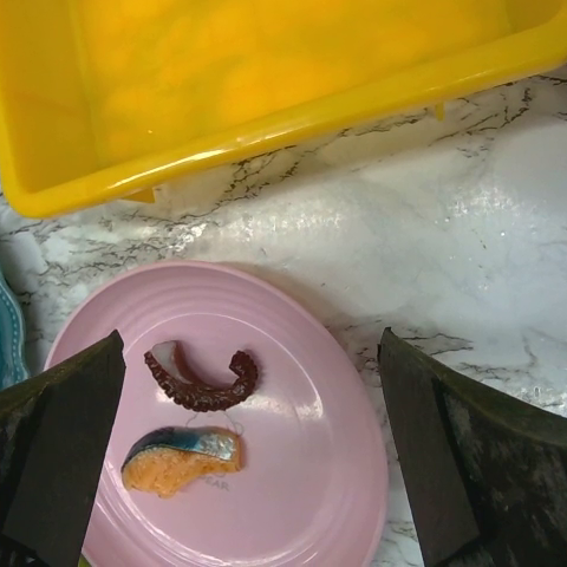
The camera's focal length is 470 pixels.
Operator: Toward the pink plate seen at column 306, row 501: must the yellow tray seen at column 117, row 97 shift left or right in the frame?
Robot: right
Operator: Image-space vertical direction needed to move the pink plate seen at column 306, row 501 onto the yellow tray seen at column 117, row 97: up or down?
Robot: up
